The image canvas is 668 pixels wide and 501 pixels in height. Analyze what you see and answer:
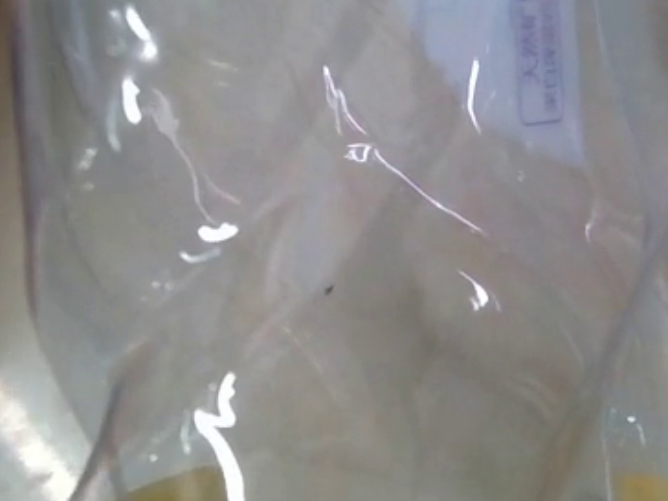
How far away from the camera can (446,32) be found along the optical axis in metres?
0.130

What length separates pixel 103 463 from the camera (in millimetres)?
144

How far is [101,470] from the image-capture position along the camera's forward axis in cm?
14.4

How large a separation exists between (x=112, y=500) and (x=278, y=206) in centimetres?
6.5

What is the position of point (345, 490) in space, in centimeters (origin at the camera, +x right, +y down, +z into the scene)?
(0.2, 4.5, 13.7)

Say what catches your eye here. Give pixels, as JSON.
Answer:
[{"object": "clear bottle", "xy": [349, 257]}]

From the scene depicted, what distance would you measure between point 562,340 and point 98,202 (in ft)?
0.296

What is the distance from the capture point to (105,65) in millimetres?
140

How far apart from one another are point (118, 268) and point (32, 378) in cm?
2.8

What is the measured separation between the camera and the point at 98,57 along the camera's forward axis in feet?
0.459

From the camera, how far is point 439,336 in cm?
13.3

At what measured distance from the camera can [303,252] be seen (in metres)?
0.136

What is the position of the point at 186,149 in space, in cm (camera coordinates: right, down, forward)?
(-2.7, -1.9, 13.8)

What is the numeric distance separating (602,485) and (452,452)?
2.9 cm

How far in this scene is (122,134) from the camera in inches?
5.49
